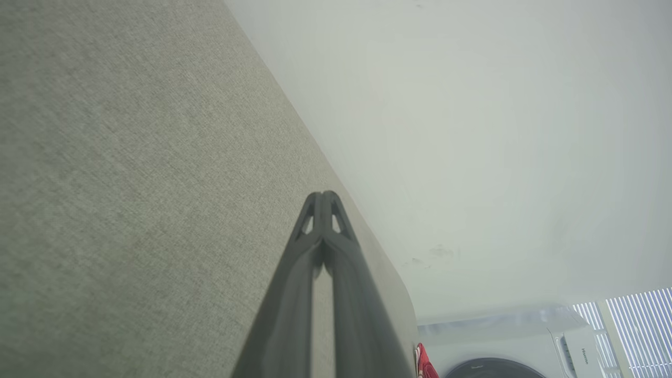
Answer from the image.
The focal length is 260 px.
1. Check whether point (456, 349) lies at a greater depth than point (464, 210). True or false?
true
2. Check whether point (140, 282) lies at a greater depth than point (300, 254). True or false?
true
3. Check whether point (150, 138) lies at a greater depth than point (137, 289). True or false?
true
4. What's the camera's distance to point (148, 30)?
I'd estimate 0.196 m.
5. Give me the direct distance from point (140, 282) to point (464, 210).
Somewhere around 0.803 m.
